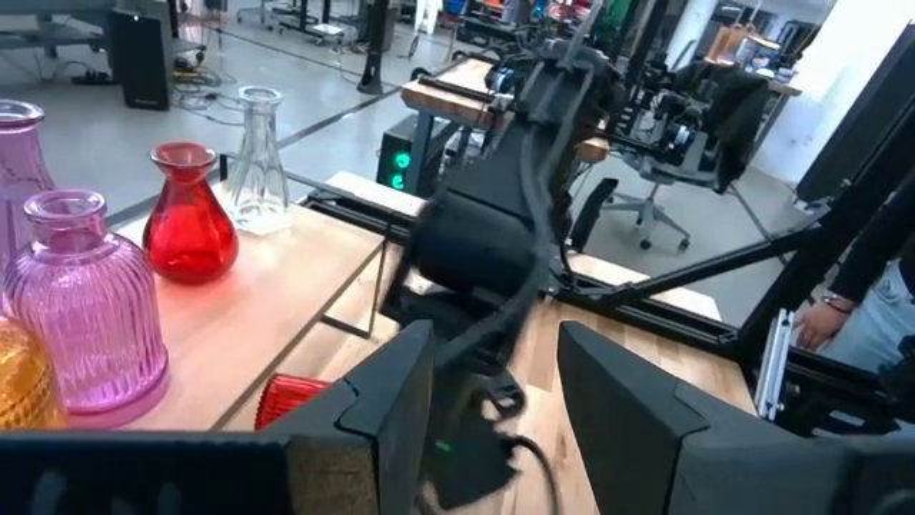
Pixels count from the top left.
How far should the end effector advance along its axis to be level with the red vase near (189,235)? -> Approximately 0.244 m.
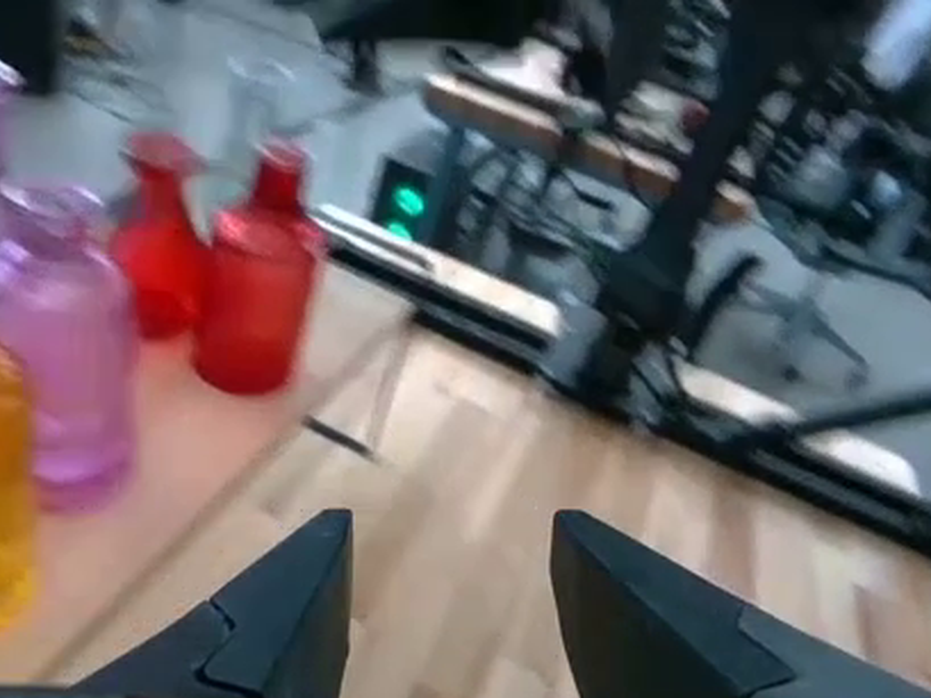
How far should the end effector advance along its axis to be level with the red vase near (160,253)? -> Approximately 0.304 m.
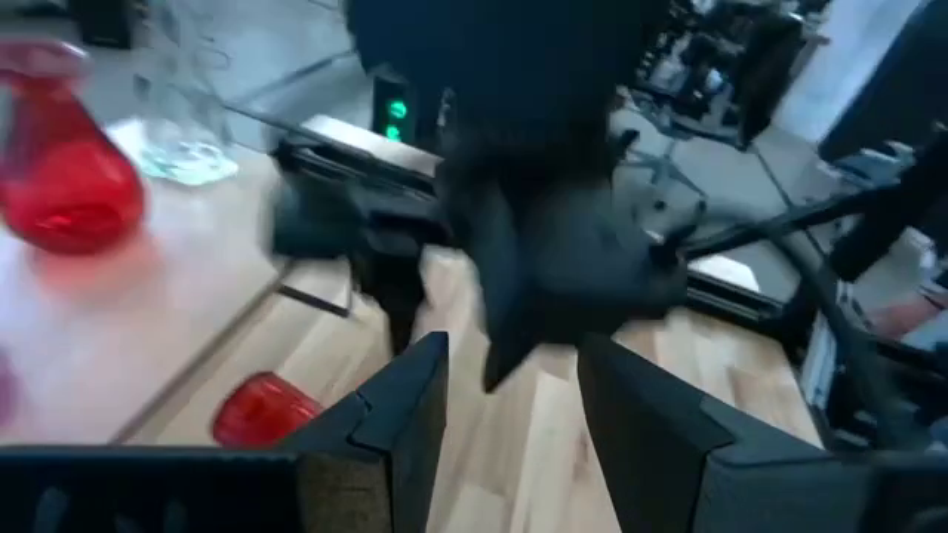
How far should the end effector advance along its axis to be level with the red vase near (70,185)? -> Approximately 0.157 m.
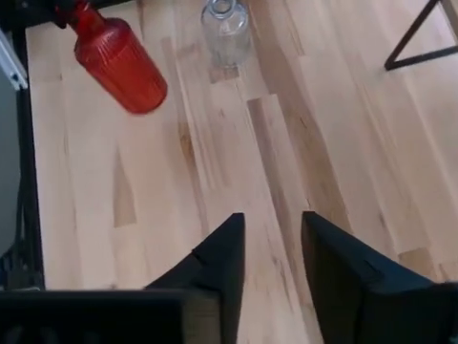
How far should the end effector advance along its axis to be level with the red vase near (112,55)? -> Approximately 0.209 m.
